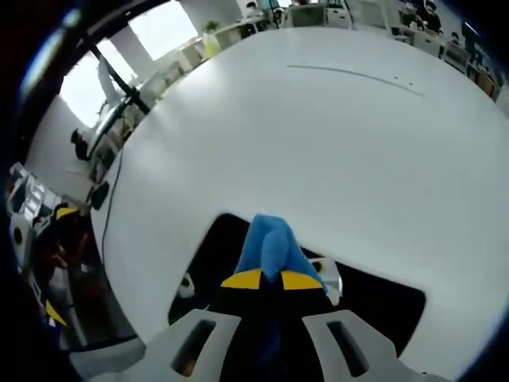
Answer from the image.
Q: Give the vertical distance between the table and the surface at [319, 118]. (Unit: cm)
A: 0.0 cm
